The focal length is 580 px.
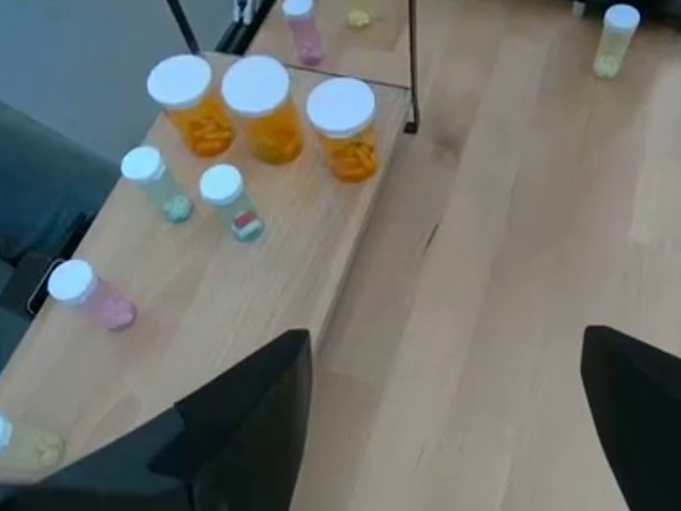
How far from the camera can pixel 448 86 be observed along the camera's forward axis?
52.0cm

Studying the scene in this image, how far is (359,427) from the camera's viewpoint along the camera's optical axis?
0.398m

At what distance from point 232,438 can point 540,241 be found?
40.6cm

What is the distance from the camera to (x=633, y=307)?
1.310ft

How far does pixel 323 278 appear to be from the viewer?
1.324 ft

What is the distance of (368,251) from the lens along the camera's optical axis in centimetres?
45.7

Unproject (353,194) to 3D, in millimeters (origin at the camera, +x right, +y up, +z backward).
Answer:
(11, 45, -431)

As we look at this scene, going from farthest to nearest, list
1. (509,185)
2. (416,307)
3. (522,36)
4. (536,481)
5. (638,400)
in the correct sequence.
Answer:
(522,36) > (509,185) > (416,307) > (536,481) > (638,400)

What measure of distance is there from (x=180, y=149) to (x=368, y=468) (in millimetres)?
282

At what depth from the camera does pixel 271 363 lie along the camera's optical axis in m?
0.089

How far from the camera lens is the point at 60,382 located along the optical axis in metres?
0.401

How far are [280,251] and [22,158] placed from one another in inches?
24.75

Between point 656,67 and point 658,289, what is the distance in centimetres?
22.1

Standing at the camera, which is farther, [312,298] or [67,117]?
[67,117]

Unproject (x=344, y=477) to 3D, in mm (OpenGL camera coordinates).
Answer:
(4, -147, -385)

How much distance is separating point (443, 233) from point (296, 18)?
233mm

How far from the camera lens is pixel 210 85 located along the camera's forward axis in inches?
16.35

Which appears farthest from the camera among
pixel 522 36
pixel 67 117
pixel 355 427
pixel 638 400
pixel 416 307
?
pixel 67 117

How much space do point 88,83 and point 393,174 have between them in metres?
1.561

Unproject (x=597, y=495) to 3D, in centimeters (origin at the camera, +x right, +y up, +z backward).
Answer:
(16.3, -15.2, -35.0)

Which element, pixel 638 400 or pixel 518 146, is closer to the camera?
pixel 638 400

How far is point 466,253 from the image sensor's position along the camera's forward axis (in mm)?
442
